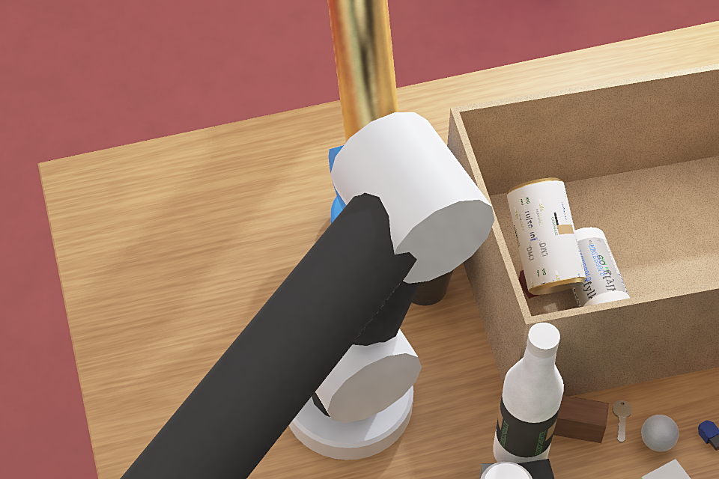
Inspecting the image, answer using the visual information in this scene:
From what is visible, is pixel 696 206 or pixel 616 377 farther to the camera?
pixel 696 206

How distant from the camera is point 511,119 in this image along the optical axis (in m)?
1.607

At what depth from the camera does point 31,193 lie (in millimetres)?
2636

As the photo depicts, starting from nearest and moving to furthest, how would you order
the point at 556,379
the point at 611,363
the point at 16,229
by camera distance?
the point at 556,379 < the point at 611,363 < the point at 16,229

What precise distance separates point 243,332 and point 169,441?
119 millimetres

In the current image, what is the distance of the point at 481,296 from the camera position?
1592mm

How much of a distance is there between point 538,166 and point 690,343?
304mm

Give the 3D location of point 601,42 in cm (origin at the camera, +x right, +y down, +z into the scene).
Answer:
(50.1, -40.9, 288.0)

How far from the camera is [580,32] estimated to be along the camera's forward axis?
2.896m

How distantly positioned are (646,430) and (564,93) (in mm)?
394

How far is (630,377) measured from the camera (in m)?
1.548

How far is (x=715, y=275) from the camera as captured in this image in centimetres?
164.7

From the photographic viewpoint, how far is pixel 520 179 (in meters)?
1.703

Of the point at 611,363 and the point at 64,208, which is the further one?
the point at 64,208

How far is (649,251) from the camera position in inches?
65.62

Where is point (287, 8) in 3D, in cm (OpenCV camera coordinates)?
(-15.1, -48.8, 293.4)

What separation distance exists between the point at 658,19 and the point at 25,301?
1422mm
